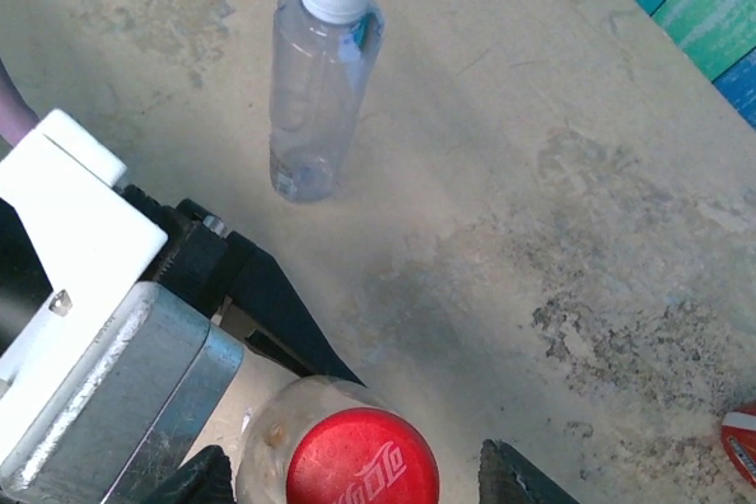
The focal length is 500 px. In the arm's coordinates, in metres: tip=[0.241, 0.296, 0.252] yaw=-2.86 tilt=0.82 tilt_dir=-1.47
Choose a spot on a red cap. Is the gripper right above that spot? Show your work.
Red cap: at (364, 474)
Spot straight below the gripper: (356, 470)
Offset right in the picture ~ 0.001 m
Offset up in the picture ~ 0.000 m
Picture right, in the arm's axes = (cos(yaw), sin(yaw)) = (cos(-2.86), sin(-2.86)) = (-0.961, -0.278)
Picture up, in the arm's axes = (-sin(yaw), cos(yaw)) = (0.278, -0.961)
Move = offset right * picture right + offset up * picture up = 0.001 * (-0.961, -0.278) + 0.000 * (0.278, -0.961) = (-0.001, 0.000) m
Target = tip + move = (0.241, 0.296) + (-0.001, 0.000) = (0.240, 0.296) m
Distance to move = sqrt((-0.001)**2 + 0.000**2) = 0.001 m
Lined up (within 0.02 m)? 0.001 < 0.02, so yes
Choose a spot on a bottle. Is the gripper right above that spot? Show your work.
Bottle: at (327, 38)
Spot straight below the gripper: (356, 470)
Offset right in the picture ~ 0.004 m
Offset up in the picture ~ 0.193 m
Picture right, in the arm's axes = (cos(yaw), sin(yaw)) = (cos(-2.86), sin(-2.86)) = (-0.961, -0.278)
Picture up, in the arm's axes = (-sin(yaw), cos(yaw)) = (0.278, -0.961)
Move = offset right * picture right + offset up * picture up = 0.004 * (-0.961, -0.278) + 0.193 * (0.278, -0.961) = (0.050, -0.187) m
Target = tip + move = (0.241, 0.296) + (0.050, -0.187) = (0.291, 0.109) m
Distance to move = sqrt(0.050**2 + (-0.187)**2) = 0.194 m
Lined up (within 0.02 m)? 0.194 >= 0.02, so no
